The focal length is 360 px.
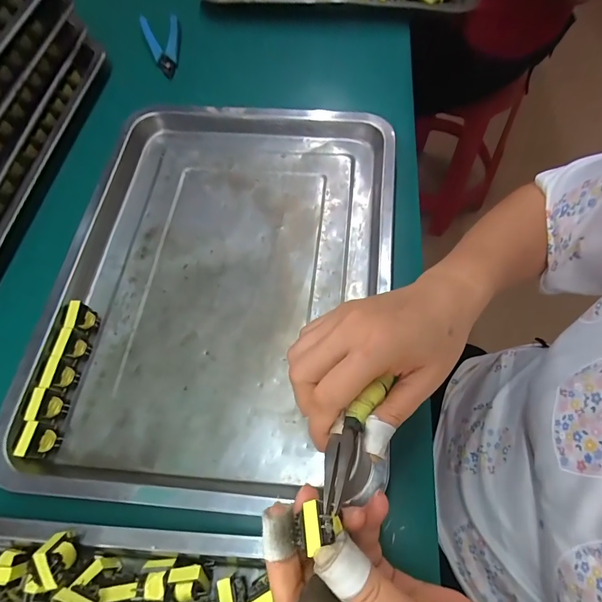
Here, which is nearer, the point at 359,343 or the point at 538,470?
the point at 359,343

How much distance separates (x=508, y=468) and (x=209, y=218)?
0.373 meters

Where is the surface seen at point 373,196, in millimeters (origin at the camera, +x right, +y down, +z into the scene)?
(75, -105, 374)

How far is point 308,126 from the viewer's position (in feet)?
1.353

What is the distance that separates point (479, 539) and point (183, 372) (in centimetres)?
30.2

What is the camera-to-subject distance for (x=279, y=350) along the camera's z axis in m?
0.307

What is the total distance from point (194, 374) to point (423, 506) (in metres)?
0.204

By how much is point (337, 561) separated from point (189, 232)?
0.317m

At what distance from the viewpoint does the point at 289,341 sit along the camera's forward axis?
31.1cm

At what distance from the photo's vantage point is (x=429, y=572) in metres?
0.226

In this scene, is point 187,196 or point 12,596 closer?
point 12,596

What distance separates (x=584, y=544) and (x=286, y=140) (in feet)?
1.446

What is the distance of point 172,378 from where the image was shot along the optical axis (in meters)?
0.305

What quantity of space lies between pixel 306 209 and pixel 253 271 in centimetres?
8.8

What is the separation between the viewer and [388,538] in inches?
9.25

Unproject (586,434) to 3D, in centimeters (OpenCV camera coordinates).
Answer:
(19.0, 8.9, 22.3)

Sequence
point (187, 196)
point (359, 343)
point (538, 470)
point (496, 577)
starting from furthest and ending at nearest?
1. point (187, 196)
2. point (496, 577)
3. point (538, 470)
4. point (359, 343)

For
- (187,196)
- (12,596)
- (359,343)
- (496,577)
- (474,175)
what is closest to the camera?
(359,343)

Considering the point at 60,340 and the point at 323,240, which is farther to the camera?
the point at 323,240

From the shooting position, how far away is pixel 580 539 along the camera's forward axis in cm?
21.1

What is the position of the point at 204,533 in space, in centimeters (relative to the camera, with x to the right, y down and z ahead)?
(-6.2, 15.1, 23.1)

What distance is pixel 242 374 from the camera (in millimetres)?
300

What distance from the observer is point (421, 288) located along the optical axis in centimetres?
23.4
